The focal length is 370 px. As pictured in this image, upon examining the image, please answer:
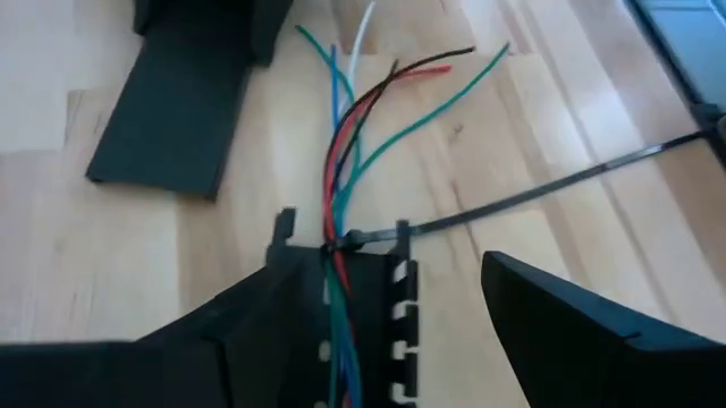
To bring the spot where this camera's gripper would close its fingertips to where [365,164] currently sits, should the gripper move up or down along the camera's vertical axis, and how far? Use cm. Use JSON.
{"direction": "up", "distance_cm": 4.1}

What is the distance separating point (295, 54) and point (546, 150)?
156mm

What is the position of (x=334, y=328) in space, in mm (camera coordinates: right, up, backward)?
(-13, -49, -150)

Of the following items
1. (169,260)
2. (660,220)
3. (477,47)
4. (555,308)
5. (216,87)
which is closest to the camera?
(555,308)

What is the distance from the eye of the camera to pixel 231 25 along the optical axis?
0.20 metres

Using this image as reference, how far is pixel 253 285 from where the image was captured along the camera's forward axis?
0.08 meters

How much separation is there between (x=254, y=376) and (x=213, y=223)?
0.354 feet

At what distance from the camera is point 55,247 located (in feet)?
0.49

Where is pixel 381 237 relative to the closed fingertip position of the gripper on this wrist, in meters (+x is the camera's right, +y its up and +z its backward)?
(-0.003, 0.005, -0.061)

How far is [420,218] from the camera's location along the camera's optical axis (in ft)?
0.60

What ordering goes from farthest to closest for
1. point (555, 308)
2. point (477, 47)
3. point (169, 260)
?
point (477, 47), point (169, 260), point (555, 308)

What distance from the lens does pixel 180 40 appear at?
0.630 ft

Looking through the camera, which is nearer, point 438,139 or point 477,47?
point 438,139

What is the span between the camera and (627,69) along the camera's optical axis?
0.840 feet

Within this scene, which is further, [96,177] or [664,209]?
[664,209]

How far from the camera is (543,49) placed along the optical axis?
0.25 meters

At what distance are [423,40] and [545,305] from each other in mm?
201

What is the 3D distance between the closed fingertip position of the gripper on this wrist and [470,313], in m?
0.08

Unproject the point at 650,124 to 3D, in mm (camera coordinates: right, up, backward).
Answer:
(187, 55, -239)

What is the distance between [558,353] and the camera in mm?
74

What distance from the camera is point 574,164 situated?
214mm

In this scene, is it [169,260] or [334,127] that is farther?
[334,127]

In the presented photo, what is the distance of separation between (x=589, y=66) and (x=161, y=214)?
0.28 metres

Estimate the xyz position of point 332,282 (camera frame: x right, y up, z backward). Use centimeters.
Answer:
(-1.4, -3.2, -15.6)

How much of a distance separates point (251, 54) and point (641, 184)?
0.24 metres

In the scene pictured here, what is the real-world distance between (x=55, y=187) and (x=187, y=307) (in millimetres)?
80

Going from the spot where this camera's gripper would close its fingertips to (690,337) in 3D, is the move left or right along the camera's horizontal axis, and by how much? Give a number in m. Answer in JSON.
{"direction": "right", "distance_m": 0.044}
